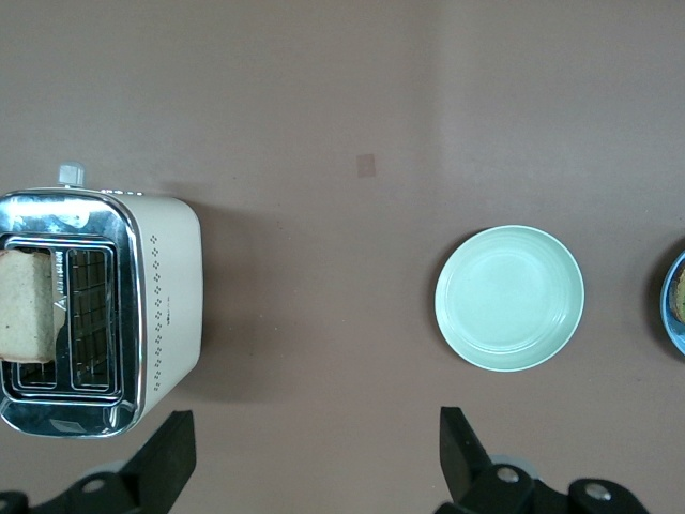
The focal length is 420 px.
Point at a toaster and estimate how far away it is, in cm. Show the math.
Pixel: (124, 248)
Edges: (101, 191), (101, 437)
Size in the image = 437 - 191 = 246 px
Physical size ≈ 24.5 cm
Distance = focal length * physical size / size in the image = 420 * 24.5 / 246 = 41.8 cm
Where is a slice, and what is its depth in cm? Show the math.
Pixel: (27, 332)
Edges: (27, 253), (27, 362)
Size in the image = 362 - 253 = 109 px
Physical size ≈ 10.4 cm
Distance = focal length * physical size / size in the image = 420 * 10.4 / 109 = 40.1 cm
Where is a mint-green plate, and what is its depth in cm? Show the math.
Pixel: (510, 293)
Edges: (436, 298), (583, 298)
Size in the image = 583 - 436 = 147 px
Physical size ≈ 19.8 cm
Distance = focal length * physical size / size in the image = 420 * 19.8 / 147 = 56.6 cm
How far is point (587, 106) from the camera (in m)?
0.54
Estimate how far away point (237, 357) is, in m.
0.59
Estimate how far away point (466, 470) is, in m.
0.12
